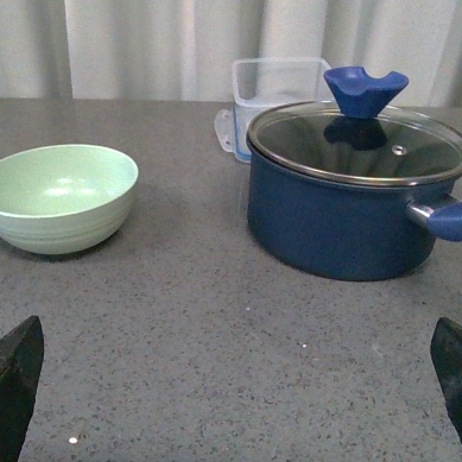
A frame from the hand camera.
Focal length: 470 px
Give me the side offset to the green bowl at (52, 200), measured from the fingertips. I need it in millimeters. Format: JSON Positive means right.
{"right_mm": -138}

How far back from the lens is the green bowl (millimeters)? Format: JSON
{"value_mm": 445}

